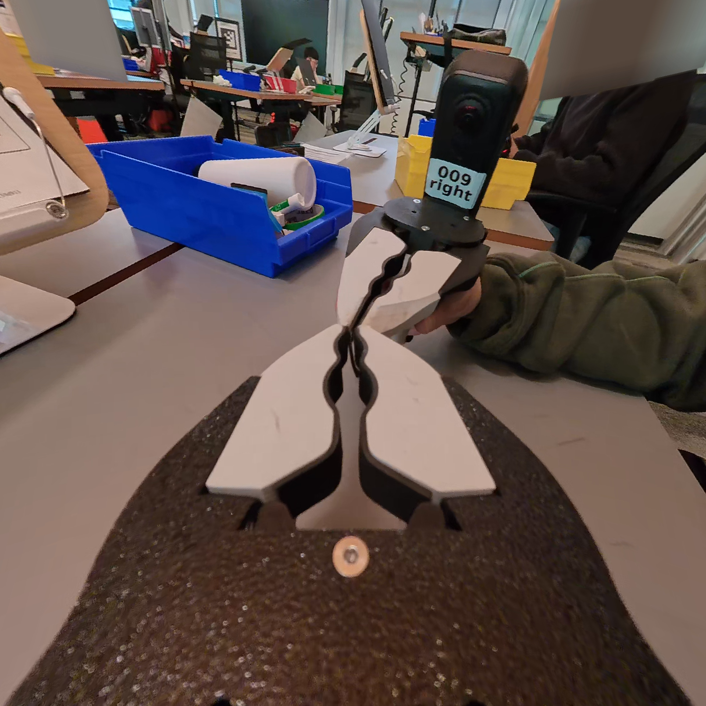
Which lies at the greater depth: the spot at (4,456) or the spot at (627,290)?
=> the spot at (627,290)
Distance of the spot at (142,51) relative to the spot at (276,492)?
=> approx. 5882 mm
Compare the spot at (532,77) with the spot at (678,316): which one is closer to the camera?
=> the spot at (678,316)
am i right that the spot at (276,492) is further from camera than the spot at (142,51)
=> no
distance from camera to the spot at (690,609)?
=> approx. 171 mm
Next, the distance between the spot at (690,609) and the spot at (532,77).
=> approx. 3810 mm
